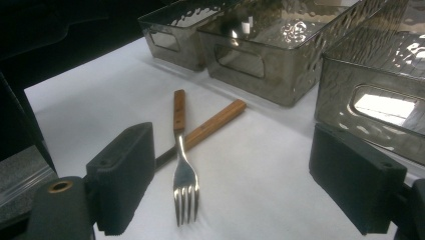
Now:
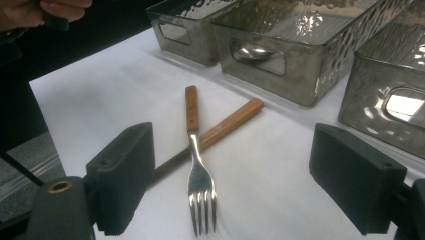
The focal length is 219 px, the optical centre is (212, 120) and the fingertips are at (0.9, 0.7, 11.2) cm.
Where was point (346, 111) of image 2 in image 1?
[321, 109]
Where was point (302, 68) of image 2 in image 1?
[279, 71]
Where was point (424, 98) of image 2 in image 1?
[381, 94]
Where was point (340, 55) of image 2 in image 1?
[315, 58]
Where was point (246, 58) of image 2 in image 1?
[230, 63]
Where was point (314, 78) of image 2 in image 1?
[291, 80]
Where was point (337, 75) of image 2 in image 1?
[314, 77]
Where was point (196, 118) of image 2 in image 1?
[183, 119]
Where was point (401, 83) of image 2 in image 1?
[362, 81]
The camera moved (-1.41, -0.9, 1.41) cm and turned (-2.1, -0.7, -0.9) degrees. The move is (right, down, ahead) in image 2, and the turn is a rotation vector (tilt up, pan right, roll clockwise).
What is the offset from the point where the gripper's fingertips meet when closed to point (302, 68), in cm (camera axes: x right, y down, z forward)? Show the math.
In image 1: (279, 71)
Lens distortion: small
Corrected for the turn = (279, 71) rotated by (2.1, 0.7, 0.9) degrees = (283, 63)
Parallax in x = 283 − 302 = -19 px
Pixels from centre = 283 − 212 = 71 px
Depth = (focal length × move right − pixels from centre × move ahead) ÷ parallax = (219 × (-1.41) − 71 × 1.41) ÷ (-19) = (-308.79 − 100.11) ÷ (-19) = -408.9 ÷ (-19) = 21.5 cm
Right of the camera = (x − centre x) × depth ÷ focal length = (302 − 212) × 21.5 ÷ 219 = 8.8 cm
Down from the camera = (y − centre y) × depth ÷ focal length = (68 − 120) × 21.5 ÷ 219 = -5.1 cm
From the fingertips = (right, down, depth) − fingertips = (8.8, -5.1, 21.5) − (0.9, 0.7, 11.2) = (7.9, -5.8, 10.3) cm
Between the fingers? no
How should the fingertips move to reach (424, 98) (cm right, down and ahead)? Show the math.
In image 1: (381, 94)
Lens distortion: small
Corrected for the turn = (381, 94) rotated by (2.1, 0.7, 0.9) degrees = (387, 88)
Parallax in x = 387 − 424 = -37 px
Pixels from centre = 387 − 212 = 175 px
Depth = (focal length × move right − pixels from centre × move ahead) ÷ parallax = (219 × (-1.41) − 175 × 1.41) ÷ (-37) = (-308.79 − 246.75) ÷ (-37) = -555.54 ÷ (-37) = 15.0 cm
Right of the camera ≈ 14.7 cm
Down from the camera ≈ -1.5 cm
From the fingertips = (right, down, depth) − fingertips = (14.7, -1.5, 15.0) − (0.9, 0.7, 11.2) = (13.8, -2.2, 3.8) cm
Between the fingers? no
